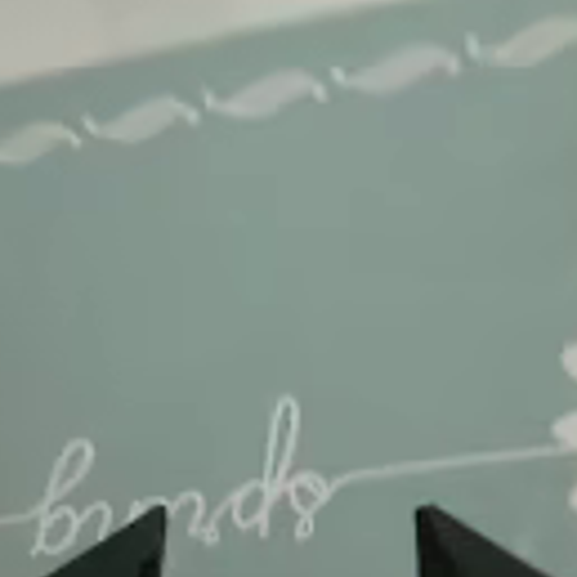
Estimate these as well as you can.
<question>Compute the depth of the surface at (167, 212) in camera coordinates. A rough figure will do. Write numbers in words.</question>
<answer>two hundred ninety-eight millimetres</answer>
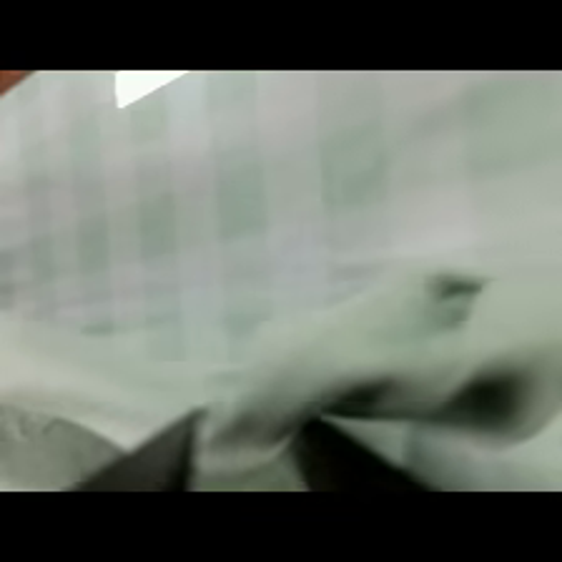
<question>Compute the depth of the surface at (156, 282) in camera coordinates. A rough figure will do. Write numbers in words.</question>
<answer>four hundred eighteen millimetres</answer>
